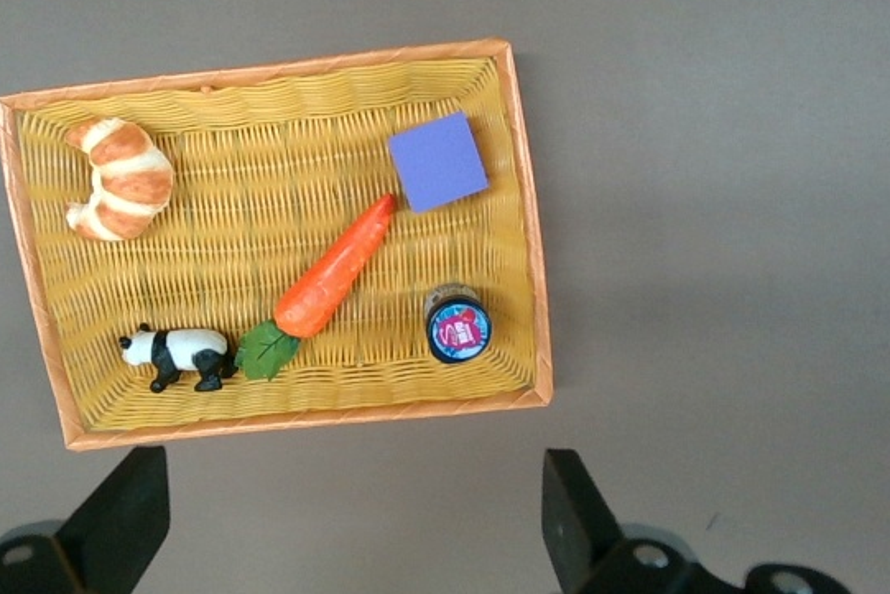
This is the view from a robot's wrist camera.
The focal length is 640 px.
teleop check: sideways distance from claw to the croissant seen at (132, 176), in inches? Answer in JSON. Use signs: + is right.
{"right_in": -7.7}

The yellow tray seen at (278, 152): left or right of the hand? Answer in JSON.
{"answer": "left"}

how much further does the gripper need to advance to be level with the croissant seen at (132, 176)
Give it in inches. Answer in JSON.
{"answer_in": 13.3}

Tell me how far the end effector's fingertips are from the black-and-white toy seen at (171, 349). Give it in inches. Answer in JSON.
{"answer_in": 15.9}

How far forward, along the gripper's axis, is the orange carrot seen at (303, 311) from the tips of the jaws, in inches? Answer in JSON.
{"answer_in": 13.8}

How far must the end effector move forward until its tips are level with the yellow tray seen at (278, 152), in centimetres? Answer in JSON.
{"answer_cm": 38.5}

